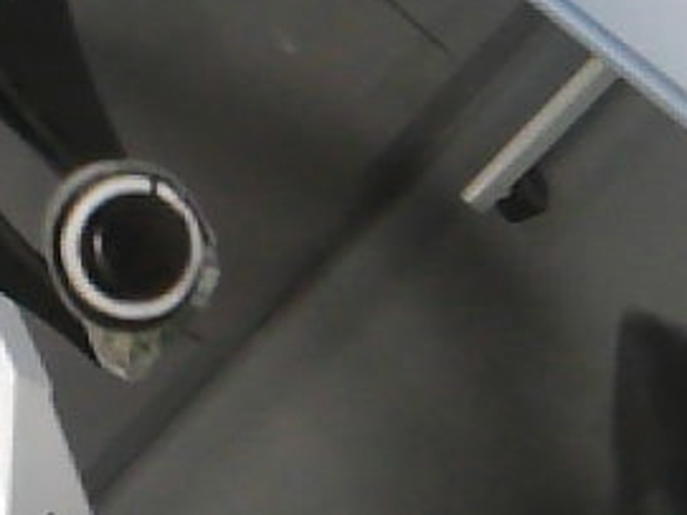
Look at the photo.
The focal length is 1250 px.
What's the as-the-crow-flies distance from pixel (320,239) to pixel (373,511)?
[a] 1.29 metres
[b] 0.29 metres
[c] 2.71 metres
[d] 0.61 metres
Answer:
b
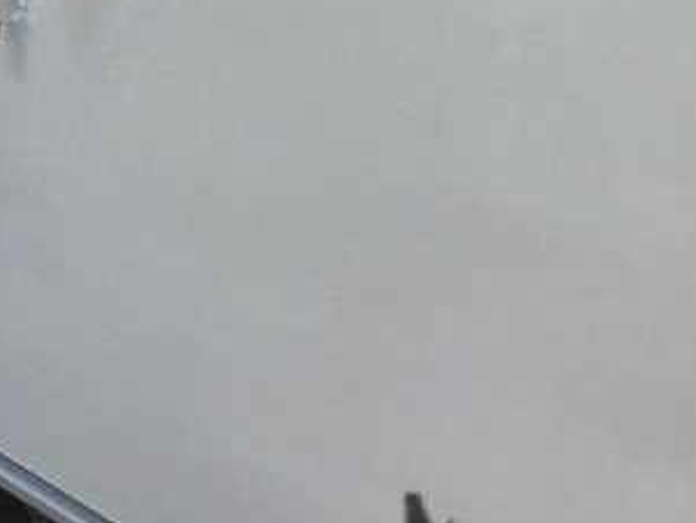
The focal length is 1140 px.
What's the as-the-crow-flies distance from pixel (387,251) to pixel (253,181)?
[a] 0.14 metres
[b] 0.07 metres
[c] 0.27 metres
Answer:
b
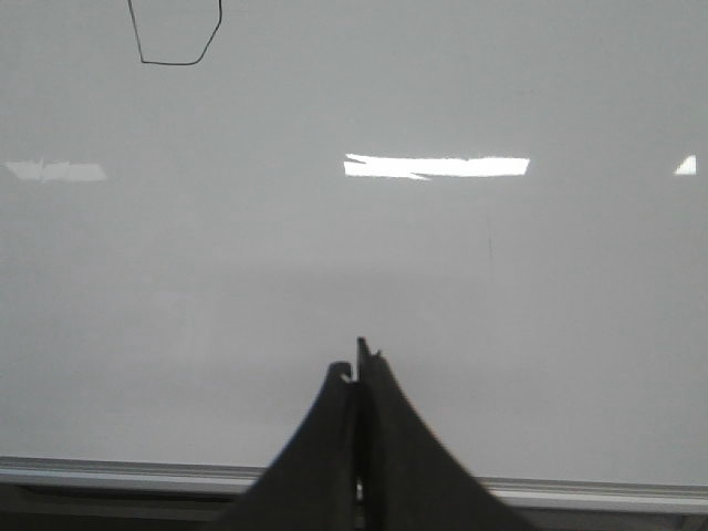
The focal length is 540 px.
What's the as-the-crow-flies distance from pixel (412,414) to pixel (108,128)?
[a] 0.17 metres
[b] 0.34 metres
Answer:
b
